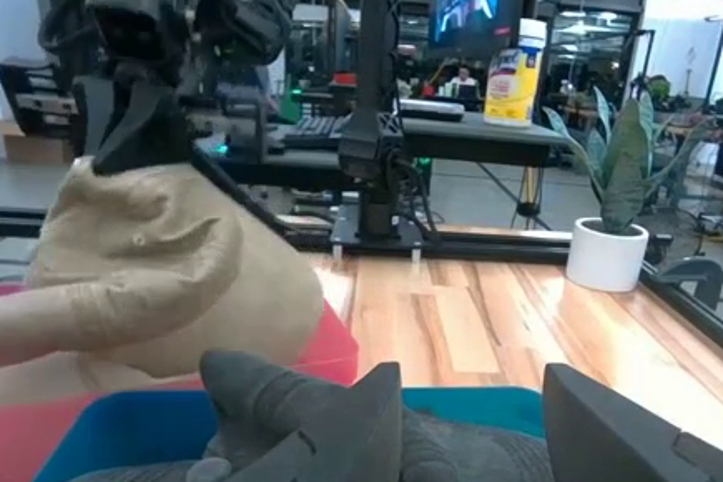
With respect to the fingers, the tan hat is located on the left.
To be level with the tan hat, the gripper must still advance 20.5 cm.
